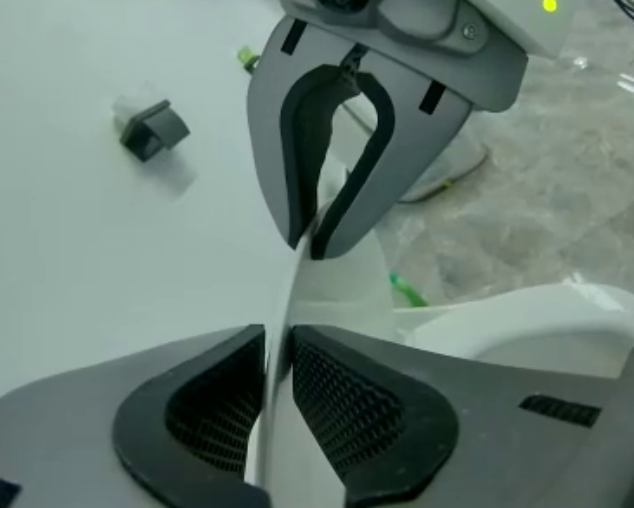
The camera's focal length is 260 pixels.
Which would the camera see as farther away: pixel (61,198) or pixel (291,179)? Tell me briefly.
I'd go with pixel (61,198).
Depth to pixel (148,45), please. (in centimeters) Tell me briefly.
Somewhere near 72.8 centimeters.
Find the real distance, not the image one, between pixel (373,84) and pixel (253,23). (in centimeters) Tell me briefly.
They're about 278.9 centimeters apart.
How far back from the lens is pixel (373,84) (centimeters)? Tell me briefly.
Roughly 9.5 centimeters.
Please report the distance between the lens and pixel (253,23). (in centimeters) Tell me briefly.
About 183.7 centimeters.
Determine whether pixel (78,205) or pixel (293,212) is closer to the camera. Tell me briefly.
Pretty sure it's pixel (293,212).
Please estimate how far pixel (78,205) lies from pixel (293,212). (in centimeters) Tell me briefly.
Roughly 61.1 centimeters.
